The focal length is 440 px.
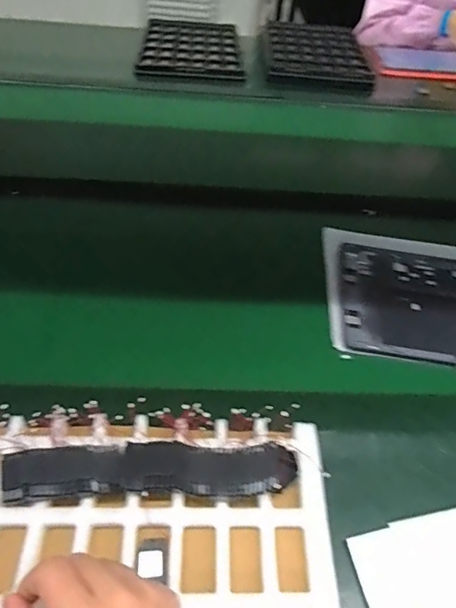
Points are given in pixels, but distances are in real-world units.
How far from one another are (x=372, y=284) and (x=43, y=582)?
44.9 cm

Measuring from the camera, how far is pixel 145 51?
93.4cm

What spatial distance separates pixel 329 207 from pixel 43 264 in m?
0.44

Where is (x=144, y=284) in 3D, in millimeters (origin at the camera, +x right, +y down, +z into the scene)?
(-143, -34, 754)

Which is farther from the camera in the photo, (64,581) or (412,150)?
(412,150)

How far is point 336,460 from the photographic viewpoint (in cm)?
39.7

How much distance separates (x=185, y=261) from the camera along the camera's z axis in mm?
744

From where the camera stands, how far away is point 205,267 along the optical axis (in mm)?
755

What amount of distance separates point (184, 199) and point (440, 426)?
45.8 centimetres

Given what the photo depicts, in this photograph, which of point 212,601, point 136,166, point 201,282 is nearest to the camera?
point 212,601

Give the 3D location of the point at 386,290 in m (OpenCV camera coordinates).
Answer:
(0.196, -0.017, 0.548)

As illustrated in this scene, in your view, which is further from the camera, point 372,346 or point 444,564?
point 372,346

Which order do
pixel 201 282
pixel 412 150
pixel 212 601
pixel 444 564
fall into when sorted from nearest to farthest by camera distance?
pixel 212 601, pixel 444 564, pixel 201 282, pixel 412 150

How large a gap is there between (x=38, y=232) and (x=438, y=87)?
34.58 inches

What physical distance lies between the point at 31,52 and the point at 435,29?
99.4cm

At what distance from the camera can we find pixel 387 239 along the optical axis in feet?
1.98

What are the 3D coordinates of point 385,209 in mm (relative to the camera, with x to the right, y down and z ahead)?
(232, -139, 653)

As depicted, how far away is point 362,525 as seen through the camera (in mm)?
365

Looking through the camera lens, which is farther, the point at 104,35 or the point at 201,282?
the point at 104,35

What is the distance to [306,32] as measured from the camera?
3.452ft

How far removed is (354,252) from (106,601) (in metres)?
0.47

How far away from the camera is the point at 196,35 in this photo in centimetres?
103.9

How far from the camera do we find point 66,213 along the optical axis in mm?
643
